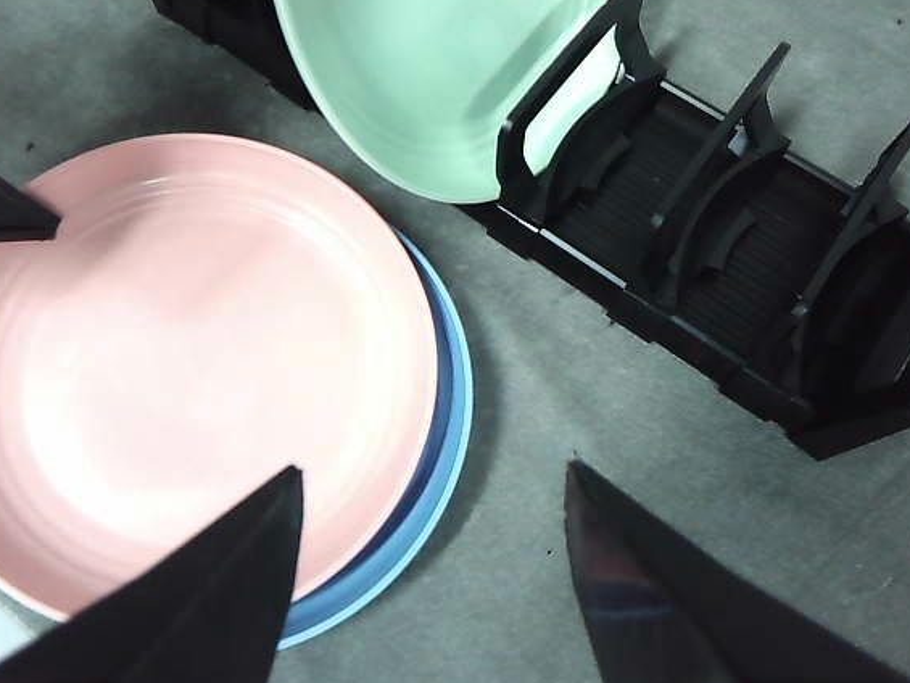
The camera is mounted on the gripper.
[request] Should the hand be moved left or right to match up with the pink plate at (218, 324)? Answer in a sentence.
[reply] It's left for the pink plate at (218, 324).
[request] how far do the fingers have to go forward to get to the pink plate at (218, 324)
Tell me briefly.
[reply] 20 cm ahead.
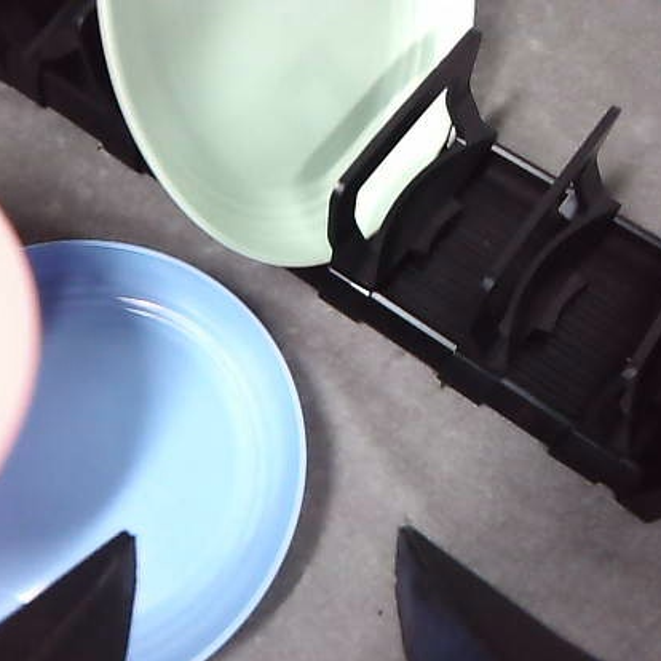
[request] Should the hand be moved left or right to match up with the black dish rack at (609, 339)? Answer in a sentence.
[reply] It's right for the black dish rack at (609, 339).
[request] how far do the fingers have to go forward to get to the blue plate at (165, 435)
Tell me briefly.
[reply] 18 cm ahead.
